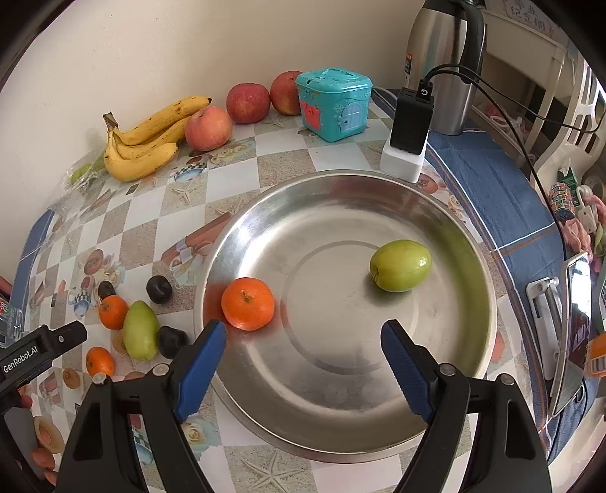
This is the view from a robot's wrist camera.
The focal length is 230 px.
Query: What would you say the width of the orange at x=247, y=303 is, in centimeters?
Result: 4.0 centimeters
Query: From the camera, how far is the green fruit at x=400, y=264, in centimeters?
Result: 15.4 centimeters
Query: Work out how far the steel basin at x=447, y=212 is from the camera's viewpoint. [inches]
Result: 6.9 inches
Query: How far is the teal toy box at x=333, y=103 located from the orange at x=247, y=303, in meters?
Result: 0.234 meters
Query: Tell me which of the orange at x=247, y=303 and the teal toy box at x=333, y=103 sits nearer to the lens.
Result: The orange
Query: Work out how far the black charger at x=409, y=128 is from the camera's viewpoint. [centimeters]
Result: 19.2 centimeters
